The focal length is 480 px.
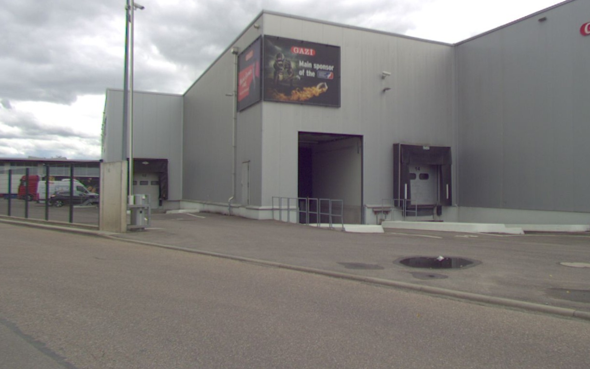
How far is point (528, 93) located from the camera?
71.6 feet

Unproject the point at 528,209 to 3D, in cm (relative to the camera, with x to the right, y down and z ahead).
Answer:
(1095, 113, 2175)

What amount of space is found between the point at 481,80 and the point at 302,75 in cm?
961

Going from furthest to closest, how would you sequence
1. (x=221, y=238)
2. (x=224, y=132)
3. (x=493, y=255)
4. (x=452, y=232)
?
(x=224, y=132), (x=452, y=232), (x=221, y=238), (x=493, y=255)

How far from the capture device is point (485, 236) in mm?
15355

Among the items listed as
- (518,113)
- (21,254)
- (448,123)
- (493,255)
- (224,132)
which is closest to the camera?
(493,255)

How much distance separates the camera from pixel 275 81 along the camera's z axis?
2256cm

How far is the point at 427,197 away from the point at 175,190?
24244mm

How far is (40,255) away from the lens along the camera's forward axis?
1089 centimetres

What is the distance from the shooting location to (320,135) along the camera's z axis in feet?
78.0

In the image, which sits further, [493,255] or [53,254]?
[53,254]

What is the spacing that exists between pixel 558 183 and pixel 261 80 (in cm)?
1406

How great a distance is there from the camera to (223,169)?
28.7m

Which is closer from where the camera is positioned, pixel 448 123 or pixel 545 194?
pixel 545 194

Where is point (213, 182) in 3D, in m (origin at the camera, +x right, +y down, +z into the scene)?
(-5.17, -0.15, 31.53)

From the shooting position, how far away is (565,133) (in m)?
20.1

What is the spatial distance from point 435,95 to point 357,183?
21.5ft

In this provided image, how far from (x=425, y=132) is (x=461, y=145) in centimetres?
222

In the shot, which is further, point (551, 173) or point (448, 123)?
point (448, 123)

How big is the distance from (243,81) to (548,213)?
1596 centimetres

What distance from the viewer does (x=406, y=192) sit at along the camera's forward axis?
24.5 metres

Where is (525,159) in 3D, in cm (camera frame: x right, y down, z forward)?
(1094, -115, 2198)

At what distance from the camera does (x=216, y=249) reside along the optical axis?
11090mm
